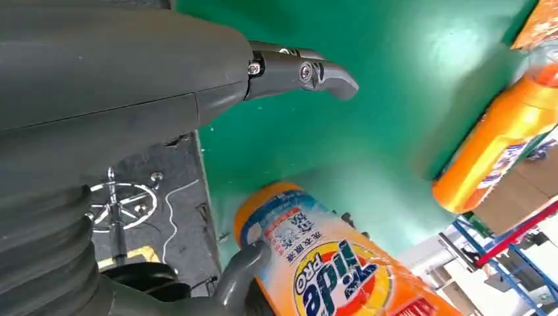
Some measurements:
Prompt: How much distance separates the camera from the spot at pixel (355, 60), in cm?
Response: 22.2 cm.

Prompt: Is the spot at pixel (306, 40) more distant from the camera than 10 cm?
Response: Yes.

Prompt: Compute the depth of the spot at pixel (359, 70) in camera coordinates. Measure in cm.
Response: 23.3 cm.

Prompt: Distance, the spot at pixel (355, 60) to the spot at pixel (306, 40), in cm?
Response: 5.3 cm.

